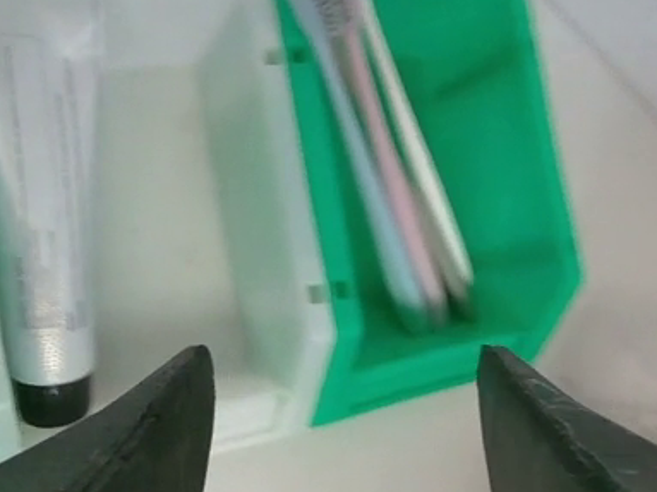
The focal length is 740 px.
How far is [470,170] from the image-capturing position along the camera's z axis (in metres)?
0.369

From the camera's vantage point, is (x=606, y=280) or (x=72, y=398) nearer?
(x=72, y=398)

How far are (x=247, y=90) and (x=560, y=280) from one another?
15.7 cm

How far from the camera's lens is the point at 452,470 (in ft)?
1.205

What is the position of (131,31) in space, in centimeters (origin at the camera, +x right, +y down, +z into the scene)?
(-7.7, -8.4, 29.5)

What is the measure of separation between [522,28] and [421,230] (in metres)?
0.099

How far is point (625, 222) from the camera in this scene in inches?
17.08

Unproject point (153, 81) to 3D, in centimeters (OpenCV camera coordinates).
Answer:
(-7.7, -7.3, 33.2)

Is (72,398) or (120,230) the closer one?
(72,398)

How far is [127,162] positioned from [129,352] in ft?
0.269

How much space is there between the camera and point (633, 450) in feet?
0.293

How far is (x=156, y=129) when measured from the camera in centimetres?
33.0

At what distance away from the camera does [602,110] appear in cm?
43.8

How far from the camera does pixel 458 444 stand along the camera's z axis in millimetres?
371

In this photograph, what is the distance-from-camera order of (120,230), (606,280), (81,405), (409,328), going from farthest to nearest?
(606,280), (409,328), (120,230), (81,405)

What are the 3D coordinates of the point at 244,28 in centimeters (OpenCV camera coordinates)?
(-3.1, -8.1, 28.1)

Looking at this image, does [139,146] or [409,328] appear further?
[409,328]

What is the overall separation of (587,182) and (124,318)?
271mm

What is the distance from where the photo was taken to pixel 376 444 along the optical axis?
0.353 m

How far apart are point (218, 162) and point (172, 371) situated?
21.6 cm

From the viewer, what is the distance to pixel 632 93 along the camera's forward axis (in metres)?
0.448

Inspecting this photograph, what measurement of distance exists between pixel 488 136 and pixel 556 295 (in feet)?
0.275

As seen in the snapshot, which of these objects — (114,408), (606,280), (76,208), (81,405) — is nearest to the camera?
(114,408)
